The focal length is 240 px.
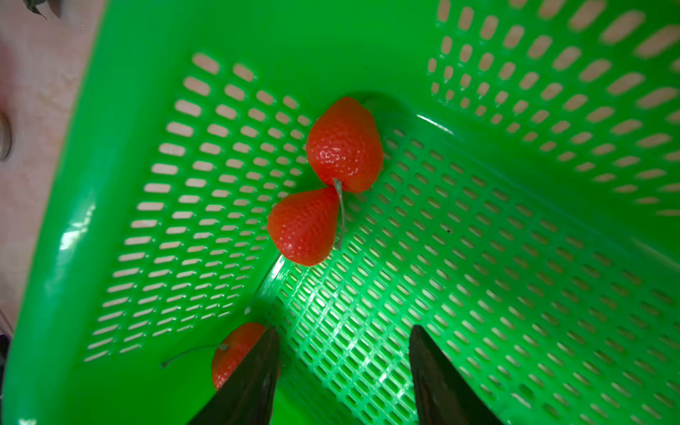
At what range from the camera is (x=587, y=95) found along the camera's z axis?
0.243ft

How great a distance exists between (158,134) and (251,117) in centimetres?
3.3

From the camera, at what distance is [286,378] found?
164 millimetres

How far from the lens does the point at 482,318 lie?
4.91 inches

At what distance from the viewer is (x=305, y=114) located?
11.5 cm

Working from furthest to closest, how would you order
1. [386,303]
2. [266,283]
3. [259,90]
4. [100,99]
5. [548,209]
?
[266,283]
[386,303]
[548,209]
[259,90]
[100,99]

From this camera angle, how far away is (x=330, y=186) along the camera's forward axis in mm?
124

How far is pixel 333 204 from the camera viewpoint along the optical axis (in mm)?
121

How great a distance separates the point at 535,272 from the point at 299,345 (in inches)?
5.59

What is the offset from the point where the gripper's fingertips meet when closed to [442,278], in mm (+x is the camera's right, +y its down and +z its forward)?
(55, -15, 34)

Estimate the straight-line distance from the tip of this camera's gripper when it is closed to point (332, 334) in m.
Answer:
0.06

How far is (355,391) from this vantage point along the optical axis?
14.9cm

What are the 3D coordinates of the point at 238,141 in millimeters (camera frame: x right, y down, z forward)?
(-42, -26, 98)

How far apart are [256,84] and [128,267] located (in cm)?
8.1

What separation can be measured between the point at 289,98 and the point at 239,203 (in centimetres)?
5.1

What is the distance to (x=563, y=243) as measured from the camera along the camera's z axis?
0.11m

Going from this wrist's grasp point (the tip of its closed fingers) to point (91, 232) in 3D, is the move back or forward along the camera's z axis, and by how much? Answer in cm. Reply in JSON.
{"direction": "back", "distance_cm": 2.0}

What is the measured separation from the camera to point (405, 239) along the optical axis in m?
0.14

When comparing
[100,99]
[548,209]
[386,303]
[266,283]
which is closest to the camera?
[100,99]

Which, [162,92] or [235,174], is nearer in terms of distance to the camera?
[162,92]

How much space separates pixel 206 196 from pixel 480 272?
0.14m

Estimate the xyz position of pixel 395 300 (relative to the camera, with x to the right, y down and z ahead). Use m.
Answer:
(0.032, 0.050, 0.138)

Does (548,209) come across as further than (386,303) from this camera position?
No

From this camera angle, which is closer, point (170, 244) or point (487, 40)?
point (487, 40)

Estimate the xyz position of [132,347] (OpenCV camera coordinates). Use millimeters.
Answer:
(-95, 59, 109)

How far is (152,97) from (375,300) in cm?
13.3

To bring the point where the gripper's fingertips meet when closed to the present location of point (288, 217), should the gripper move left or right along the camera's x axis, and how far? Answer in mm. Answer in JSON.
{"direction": "left", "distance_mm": 26}
